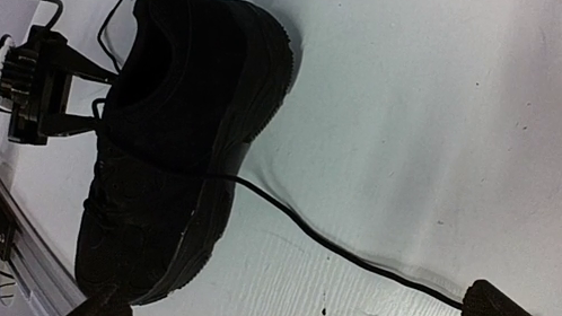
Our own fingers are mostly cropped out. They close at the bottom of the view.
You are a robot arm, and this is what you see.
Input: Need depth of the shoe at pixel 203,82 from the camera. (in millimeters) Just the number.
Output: 237
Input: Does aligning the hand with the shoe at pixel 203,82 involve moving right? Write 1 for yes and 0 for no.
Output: 0
